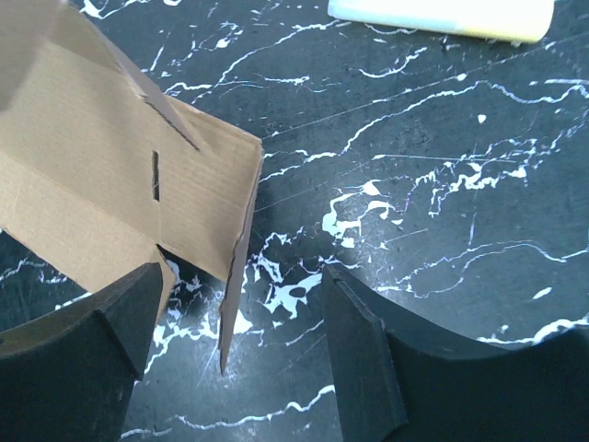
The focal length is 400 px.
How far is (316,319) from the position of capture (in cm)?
23.6

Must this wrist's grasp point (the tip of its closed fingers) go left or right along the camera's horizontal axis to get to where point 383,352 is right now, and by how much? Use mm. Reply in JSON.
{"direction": "right", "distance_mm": 38}

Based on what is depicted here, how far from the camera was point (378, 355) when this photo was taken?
82 millimetres

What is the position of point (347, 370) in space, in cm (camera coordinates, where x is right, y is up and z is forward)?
(1.4, -4.1, 10.9)

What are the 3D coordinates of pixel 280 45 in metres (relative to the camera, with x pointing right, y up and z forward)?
(-0.009, 0.109, 0.250)

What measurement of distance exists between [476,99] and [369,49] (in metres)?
0.068

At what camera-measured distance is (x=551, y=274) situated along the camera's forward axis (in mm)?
229

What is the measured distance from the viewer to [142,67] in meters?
0.256

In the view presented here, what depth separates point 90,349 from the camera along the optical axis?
0.082 metres

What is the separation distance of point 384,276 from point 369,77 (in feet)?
0.388

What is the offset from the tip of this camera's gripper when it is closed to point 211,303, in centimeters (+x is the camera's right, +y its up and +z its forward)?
(-3.0, -3.1, 9.4)

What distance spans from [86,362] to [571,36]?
28.6 centimetres

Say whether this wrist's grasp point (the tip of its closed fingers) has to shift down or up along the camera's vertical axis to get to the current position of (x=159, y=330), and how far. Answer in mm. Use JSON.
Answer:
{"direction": "down", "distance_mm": 49}

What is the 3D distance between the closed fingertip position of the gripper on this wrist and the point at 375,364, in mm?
75

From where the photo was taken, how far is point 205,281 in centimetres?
24.3

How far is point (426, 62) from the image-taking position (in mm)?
242

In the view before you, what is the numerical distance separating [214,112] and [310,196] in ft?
0.265

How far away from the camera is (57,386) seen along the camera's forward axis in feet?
0.222

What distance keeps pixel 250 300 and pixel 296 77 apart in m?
0.139

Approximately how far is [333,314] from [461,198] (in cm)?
14.2

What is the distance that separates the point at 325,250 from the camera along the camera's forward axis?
23.9 cm

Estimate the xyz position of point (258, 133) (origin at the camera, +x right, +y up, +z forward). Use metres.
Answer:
(-0.023, 0.054, 0.247)
